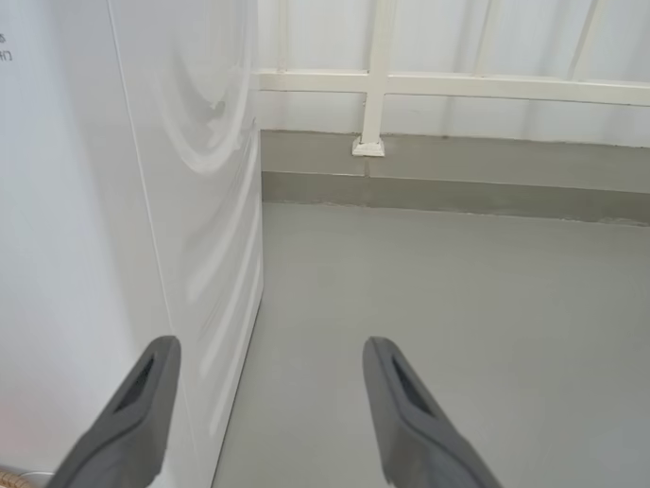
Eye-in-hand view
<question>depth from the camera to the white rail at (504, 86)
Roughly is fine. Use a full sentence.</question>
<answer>The range from the camera to the white rail at (504, 86) is 115cm.</answer>
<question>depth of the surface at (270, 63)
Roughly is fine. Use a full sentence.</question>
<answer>The range from the camera to the surface at (270, 63) is 116cm.</answer>
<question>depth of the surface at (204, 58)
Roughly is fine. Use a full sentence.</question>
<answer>The range from the camera to the surface at (204, 58) is 38cm.</answer>
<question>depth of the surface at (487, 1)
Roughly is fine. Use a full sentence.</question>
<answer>The range from the camera to the surface at (487, 1) is 113cm.</answer>
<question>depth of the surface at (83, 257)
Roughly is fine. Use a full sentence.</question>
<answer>The range from the camera to the surface at (83, 257) is 23cm.</answer>
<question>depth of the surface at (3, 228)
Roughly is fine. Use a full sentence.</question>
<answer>The range from the camera to the surface at (3, 228) is 22cm.</answer>
